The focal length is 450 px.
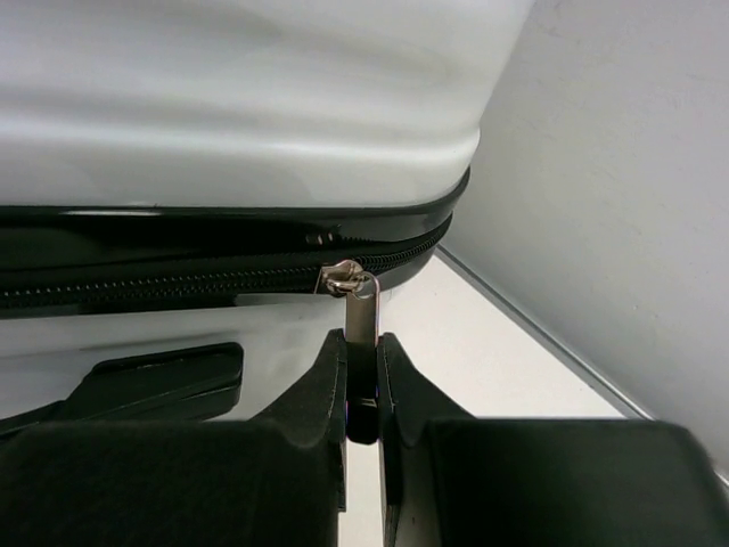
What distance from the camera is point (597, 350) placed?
37.9 cm

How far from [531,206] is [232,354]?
1.024 feet

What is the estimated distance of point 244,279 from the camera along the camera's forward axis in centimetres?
12.9

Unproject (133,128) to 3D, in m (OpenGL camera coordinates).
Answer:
(-0.056, 0.035, -0.104)

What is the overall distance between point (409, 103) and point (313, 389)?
82 millimetres

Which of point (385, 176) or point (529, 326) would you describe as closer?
point (385, 176)

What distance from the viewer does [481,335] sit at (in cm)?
32.7

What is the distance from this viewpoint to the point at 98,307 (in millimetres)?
117

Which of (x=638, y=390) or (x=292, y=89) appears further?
(x=638, y=390)

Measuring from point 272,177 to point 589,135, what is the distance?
308 mm

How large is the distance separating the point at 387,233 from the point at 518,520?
0.12m

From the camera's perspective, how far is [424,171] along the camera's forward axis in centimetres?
14.0

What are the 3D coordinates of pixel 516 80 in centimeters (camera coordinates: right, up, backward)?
(12.0, 16.6, -37.2)

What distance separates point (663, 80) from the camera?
0.995 feet

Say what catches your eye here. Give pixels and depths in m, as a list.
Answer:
- slider (342, 277): 0.136 m
- back wall (615, 205): 0.345 m

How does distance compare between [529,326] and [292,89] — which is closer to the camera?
[292,89]

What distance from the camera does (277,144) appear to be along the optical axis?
0.12m

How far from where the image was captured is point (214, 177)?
11.7 cm
